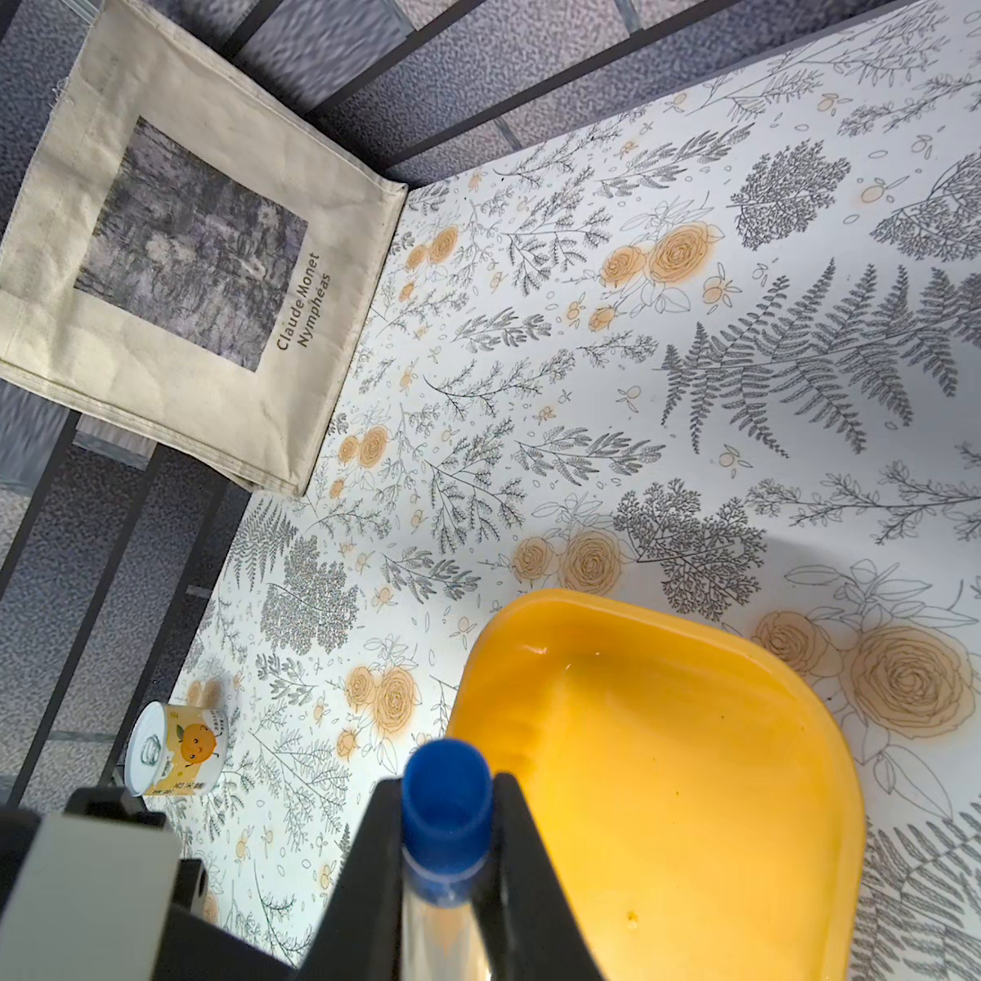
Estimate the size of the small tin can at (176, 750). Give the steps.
Real size ≈ 9.2 cm
Edge pixels: (126, 750), (223, 750)
Size in pixels = 223 − 126 = 97 px
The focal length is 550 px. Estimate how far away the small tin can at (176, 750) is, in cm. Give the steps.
Depth = focal length × real size ÷ size in pixels = 550 × 9.2 ÷ 97 = 52.2 cm
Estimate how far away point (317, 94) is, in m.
0.585
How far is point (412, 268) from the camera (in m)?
0.568
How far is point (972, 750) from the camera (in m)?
0.196
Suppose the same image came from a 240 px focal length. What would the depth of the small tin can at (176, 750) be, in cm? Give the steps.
Depth = focal length × real size ÷ size in pixels = 240 × 9.2 ÷ 97 = 22.8 cm
